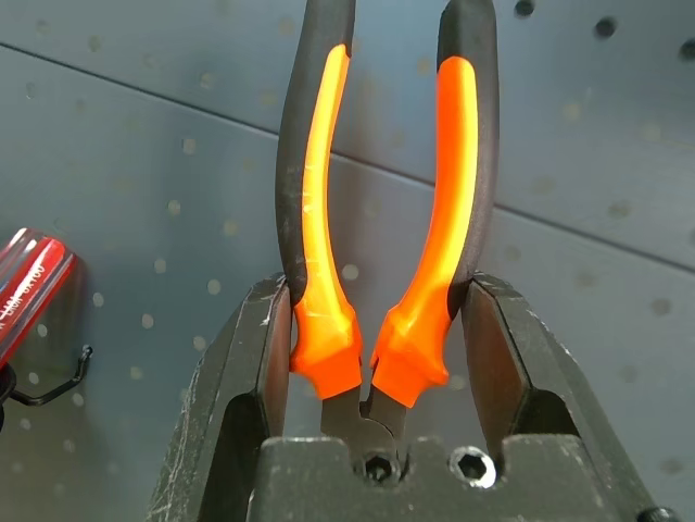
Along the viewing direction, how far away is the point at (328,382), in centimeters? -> 12.3 cm.
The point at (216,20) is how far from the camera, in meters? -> 0.161 m.
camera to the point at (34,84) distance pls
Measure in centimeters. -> 18.3 cm.
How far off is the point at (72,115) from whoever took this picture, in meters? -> 0.180 m.
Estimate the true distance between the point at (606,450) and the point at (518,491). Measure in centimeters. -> 2.4 cm.
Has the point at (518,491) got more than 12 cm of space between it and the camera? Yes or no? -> No.
